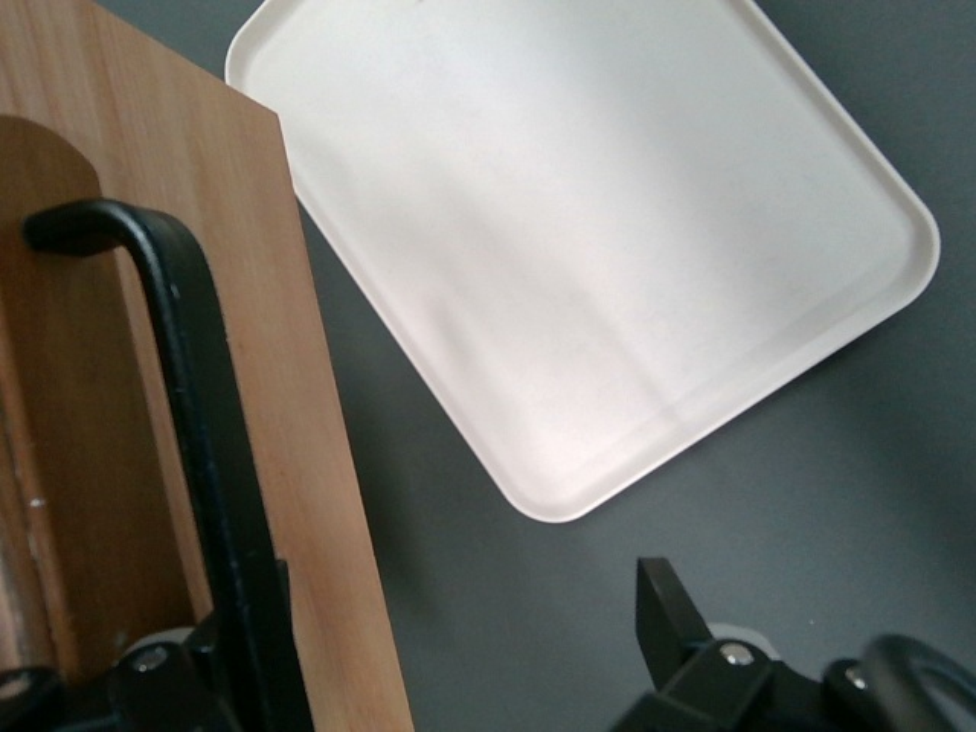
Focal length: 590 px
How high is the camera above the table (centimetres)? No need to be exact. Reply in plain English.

The camera is 35 cm above the table.

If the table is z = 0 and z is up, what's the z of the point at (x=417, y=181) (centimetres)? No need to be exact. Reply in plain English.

Measured up from the table, the point at (x=417, y=181) is at 0 cm.

